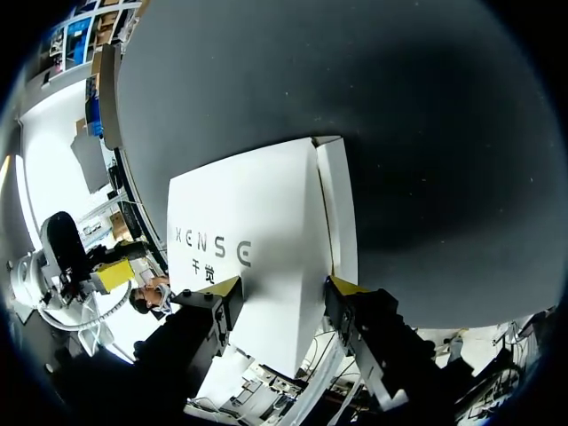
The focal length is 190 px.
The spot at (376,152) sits 104 mm from the camera.
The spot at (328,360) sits 694 mm from the camera.
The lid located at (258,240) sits 116 mm from the camera.
